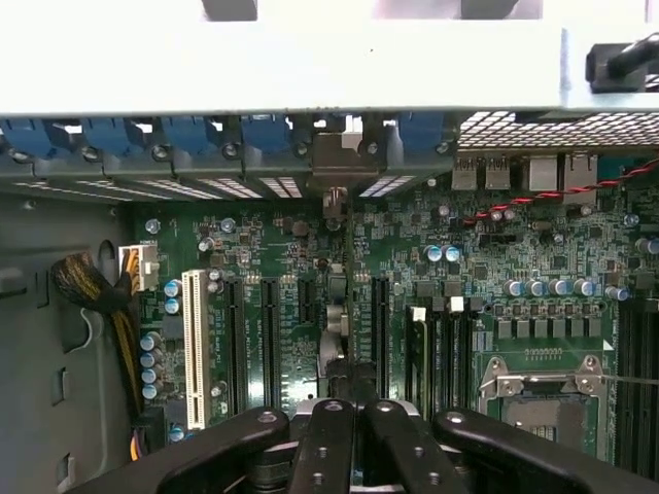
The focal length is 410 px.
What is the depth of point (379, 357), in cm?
22.9
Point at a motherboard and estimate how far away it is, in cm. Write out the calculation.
Position in the image: (490, 316)
Endpoints: (141, 298), (620, 319)
Span in pixels = √((620 − 141)² + (319 − 298)²) = 479 px
Physical span ≈ 27.4 cm
Distance = focal length × physical span ÷ span in pixels = 410 × 27.4 ÷ 479 = 23.5 cm
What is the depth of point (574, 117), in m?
0.096
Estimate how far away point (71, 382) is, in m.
0.178
